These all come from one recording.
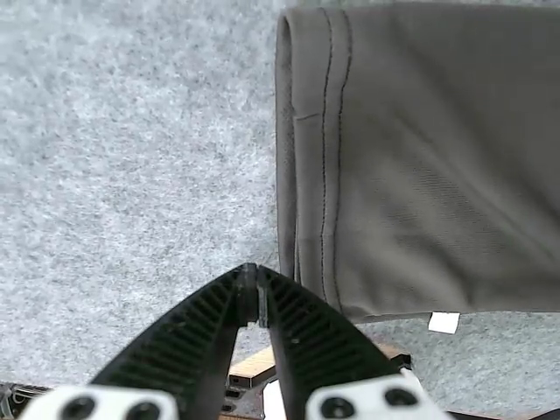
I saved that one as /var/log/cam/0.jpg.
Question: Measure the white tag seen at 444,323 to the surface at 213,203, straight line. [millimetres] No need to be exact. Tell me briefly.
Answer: About 151mm, straight-line.

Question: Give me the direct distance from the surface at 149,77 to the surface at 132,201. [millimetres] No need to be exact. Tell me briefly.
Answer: roughly 56mm

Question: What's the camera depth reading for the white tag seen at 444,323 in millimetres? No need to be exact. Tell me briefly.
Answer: Maybe 229mm.

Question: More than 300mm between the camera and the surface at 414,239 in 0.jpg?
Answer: no

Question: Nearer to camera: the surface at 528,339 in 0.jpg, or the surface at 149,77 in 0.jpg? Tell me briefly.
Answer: The surface at 149,77 in 0.jpg is closest.

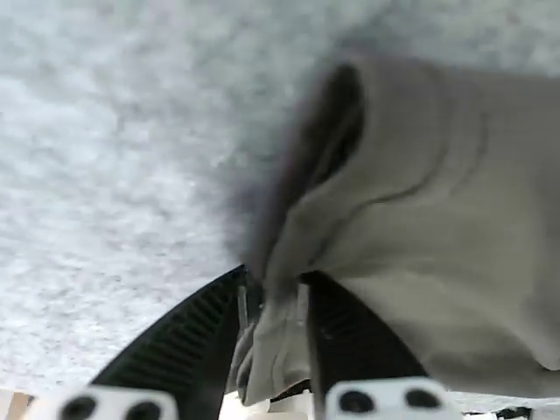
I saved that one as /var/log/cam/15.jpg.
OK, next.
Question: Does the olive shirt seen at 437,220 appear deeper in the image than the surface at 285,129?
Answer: yes

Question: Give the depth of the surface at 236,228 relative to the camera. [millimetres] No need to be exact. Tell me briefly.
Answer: Around 106mm.

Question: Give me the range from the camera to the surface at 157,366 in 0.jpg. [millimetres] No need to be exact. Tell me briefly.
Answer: About 86mm from the camera.

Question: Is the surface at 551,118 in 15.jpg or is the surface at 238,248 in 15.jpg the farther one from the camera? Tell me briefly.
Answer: It would be the surface at 238,248 in 15.jpg.

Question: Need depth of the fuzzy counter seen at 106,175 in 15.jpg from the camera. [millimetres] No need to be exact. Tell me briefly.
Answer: Roughly 88mm from the viewpoint.

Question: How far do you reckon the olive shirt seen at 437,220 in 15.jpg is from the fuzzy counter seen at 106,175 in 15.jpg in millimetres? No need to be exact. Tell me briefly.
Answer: They're about 81mm apart.

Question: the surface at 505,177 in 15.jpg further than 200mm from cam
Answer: no

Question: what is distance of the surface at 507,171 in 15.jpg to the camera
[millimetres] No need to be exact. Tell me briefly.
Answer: 88mm from the camera.

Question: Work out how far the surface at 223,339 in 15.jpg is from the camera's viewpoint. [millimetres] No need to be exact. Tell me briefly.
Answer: It's about 103mm away.

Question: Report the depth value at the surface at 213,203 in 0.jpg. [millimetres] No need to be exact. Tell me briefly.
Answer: The depth is 177mm.

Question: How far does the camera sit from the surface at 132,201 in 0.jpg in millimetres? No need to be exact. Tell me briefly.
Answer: 174mm or so.

